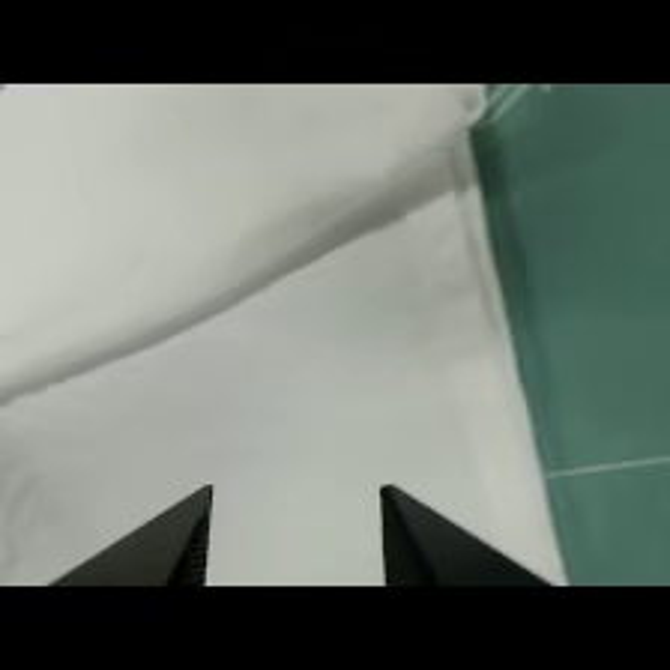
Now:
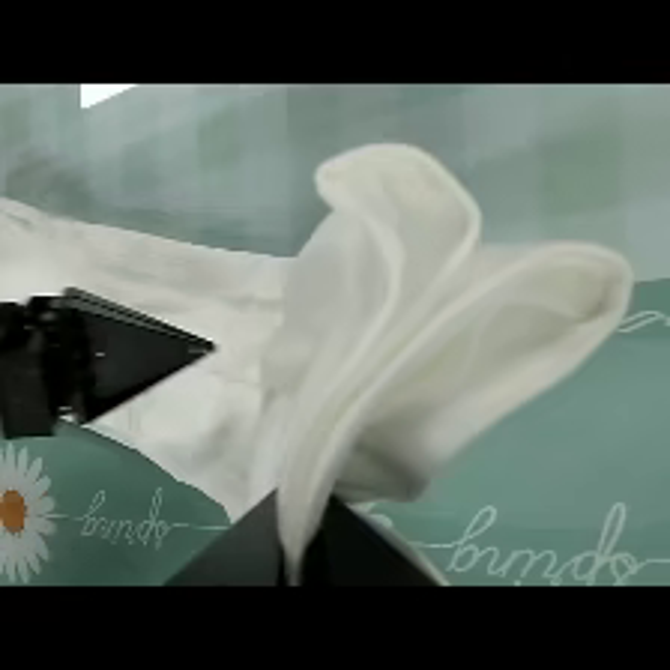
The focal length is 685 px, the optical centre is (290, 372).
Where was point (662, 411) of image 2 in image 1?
[467, 289]
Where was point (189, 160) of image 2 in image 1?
out of view
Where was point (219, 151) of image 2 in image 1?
out of view
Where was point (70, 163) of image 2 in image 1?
out of view
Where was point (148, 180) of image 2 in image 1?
out of view
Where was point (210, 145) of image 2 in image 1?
out of view
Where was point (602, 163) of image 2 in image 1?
out of view
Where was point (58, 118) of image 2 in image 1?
out of view
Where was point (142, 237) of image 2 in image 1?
out of view
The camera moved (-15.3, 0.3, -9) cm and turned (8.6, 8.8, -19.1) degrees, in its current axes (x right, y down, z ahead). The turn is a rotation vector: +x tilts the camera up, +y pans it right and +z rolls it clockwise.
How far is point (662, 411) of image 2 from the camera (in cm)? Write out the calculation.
Match in image 1: (467, 289)
Lens distortion: small
Corrected for the turn = (467, 289) rotated by (-8.6, -8.8, 19.1) degrees = (360, 435)
Shift in x = 360 - 662 = -302 px
Pixels from centre = 360 - 290 = 70 px
Depth = (focal length × move right - pixels from centre × move ahead) / shift = (685 × (-15.3) - 70 × (-9)) / (-302) = (-10480.5 - (-630)) / (-302) = -9850.5 / (-302) = 32.6 cm
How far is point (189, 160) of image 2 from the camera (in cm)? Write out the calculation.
Match in image 1: out of view, so can't triangulate
Depth by eye ≈ 49.6 cm
